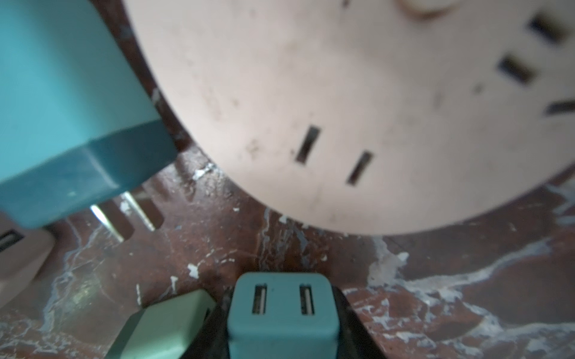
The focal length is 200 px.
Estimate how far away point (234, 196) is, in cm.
8.1
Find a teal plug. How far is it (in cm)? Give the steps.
Pixel: (282, 318)
Edge pixels: (228, 315), (337, 315)
Span in pixels = 337 − 228 = 109 px
True span ≈ 3.9 cm
Distance = focal length × true span ÷ span in pixels = 200 × 3.9 ÷ 109 = 7.2 cm
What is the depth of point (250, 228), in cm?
8.8
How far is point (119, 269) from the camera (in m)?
0.098
